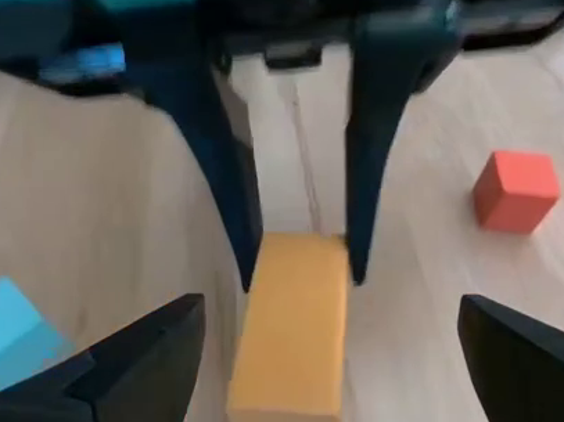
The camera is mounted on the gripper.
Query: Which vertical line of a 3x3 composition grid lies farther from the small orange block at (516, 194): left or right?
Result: Left
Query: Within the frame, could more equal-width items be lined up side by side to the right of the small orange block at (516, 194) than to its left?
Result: No
